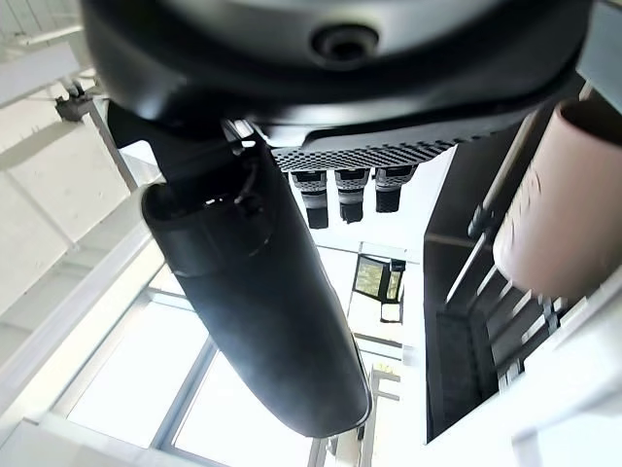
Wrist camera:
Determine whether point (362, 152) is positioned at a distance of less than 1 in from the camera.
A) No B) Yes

A) No

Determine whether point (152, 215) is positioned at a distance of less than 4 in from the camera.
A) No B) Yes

B) Yes

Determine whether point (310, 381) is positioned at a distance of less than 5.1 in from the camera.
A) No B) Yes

B) Yes

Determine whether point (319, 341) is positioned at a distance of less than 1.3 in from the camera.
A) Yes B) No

B) No

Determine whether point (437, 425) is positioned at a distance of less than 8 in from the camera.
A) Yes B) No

B) No

